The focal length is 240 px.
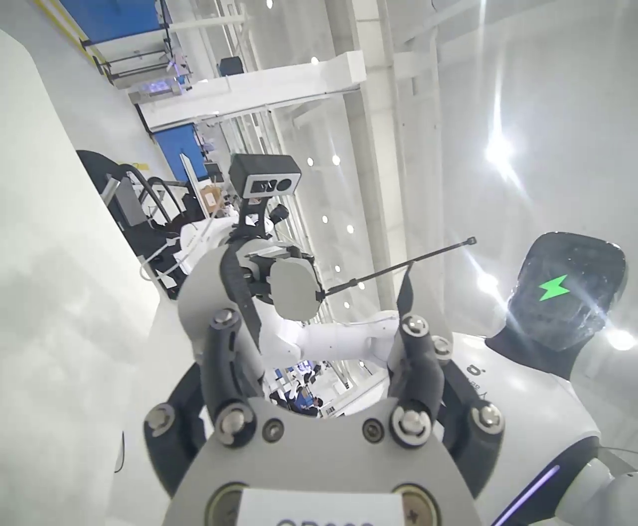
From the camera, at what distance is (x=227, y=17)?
12.420 ft

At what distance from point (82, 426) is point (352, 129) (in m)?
5.015

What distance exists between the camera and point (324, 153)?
5.158 m

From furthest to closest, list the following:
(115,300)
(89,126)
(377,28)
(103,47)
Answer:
1. (377,28)
2. (103,47)
3. (89,126)
4. (115,300)

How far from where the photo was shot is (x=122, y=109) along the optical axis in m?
3.207

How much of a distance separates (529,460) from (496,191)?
3.630 metres

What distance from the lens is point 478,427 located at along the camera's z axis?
0.222ft

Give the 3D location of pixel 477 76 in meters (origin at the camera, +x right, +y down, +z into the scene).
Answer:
(1.847, -2.247, 2.695)

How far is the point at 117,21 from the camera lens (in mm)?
2388

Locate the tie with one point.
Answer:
[438, 252]

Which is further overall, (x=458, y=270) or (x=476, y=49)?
(x=458, y=270)

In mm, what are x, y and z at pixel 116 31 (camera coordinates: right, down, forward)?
(-2498, -2789, 2516)

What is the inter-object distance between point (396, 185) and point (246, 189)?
14.657ft

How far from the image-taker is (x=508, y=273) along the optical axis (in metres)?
3.310

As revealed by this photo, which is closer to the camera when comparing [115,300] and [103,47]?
[115,300]

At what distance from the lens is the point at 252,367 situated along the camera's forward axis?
0.083 metres

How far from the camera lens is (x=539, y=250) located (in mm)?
428
